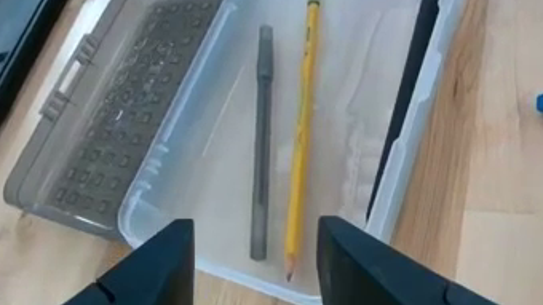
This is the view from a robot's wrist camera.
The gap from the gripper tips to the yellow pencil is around 0.162 metres.
